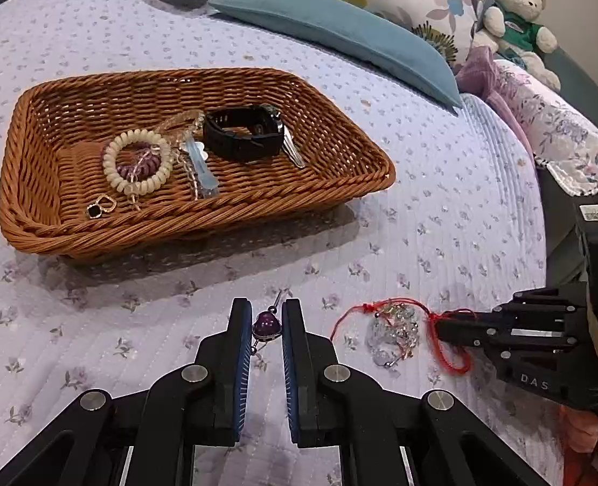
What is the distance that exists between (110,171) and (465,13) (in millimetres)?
1032

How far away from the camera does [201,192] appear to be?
0.760 ft

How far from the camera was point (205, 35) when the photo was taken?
0.546m

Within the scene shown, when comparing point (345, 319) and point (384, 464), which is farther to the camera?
point (345, 319)

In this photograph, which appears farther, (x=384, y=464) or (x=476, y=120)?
(x=476, y=120)

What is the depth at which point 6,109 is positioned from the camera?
238 millimetres

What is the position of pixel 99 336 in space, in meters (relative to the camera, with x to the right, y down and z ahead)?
(-0.108, 0.054, 0.155)

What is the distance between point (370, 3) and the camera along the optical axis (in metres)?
0.724

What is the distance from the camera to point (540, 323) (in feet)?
0.661

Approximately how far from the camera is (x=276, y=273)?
0.235 metres

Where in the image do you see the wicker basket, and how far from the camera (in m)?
(346, 182), 0.233 m

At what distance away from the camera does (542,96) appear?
561 mm

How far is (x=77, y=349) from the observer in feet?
0.471

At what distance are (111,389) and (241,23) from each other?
30.25 inches

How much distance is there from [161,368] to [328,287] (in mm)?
129

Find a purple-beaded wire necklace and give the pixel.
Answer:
[266,324]

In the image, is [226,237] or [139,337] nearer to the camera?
[139,337]

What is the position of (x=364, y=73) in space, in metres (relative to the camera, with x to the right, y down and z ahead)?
(0.150, -0.361, 0.643)

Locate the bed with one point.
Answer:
[465,188]

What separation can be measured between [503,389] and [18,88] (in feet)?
1.966
